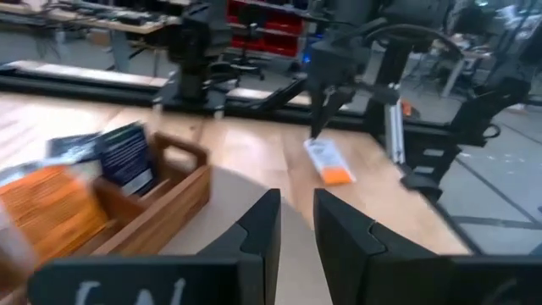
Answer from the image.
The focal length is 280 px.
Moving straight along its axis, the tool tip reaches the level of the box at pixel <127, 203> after 107 millimeters.
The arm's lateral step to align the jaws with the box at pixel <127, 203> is 134 millimeters left.
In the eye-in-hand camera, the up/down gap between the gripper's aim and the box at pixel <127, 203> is 63 millimeters down.
